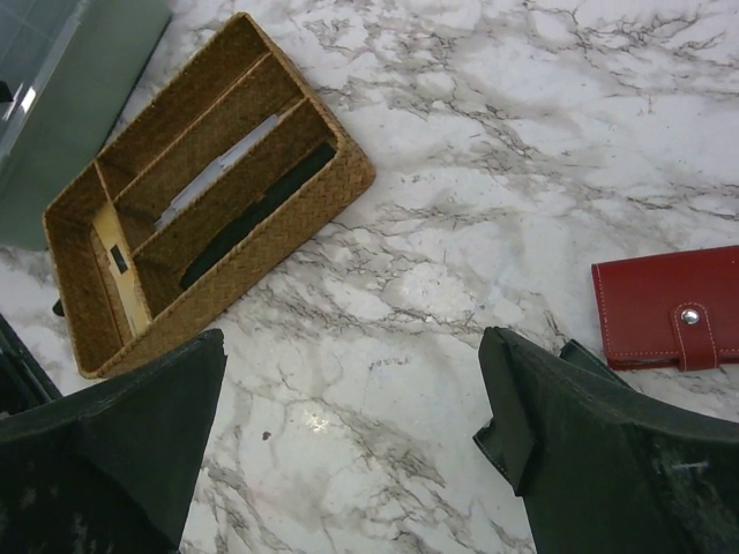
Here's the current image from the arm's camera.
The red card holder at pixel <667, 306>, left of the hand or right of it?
Right.
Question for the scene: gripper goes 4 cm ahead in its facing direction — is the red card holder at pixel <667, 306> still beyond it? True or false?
True.
